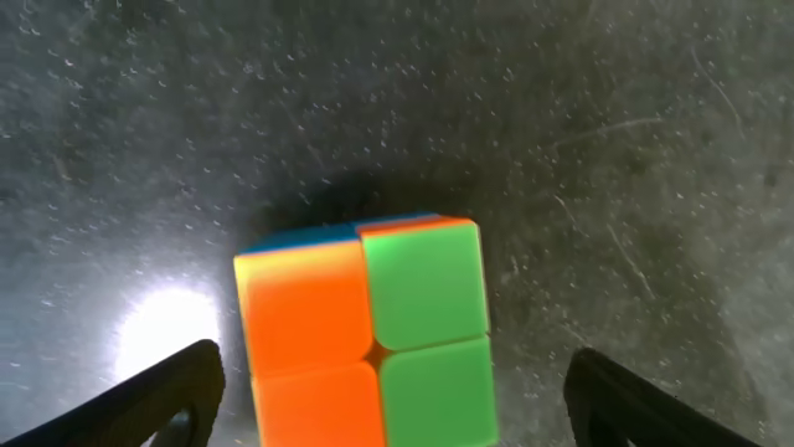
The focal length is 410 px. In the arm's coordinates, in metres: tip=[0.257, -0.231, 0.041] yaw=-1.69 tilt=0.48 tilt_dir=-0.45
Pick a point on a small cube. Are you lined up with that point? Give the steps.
Small cube: at (366, 329)
Spot straight below the gripper: (396, 352)
Error right in the image ~ -0.008 m
Error up in the image ~ 0.008 m
Image right, in the arm's axes = (cos(yaw), sin(yaw)) = (cos(-1.69), sin(-1.69)) = (-0.119, -0.993)
Image up, in the arm's axes = (-sin(yaw), cos(yaw)) = (0.993, -0.119)
Move = error right * image right + error up * image up = -0.008 * (-0.119, -0.993) + 0.008 * (0.993, -0.119) = (0.009, 0.007) m
New position = tip + move = (0.257, -0.231) + (0.009, 0.007) = (0.266, -0.224) m
Length of the move = sqrt(0.009**2 + 0.007**2) = 0.011 m
Lined up (within 0.02 m)? 0.011 < 0.02, so yes
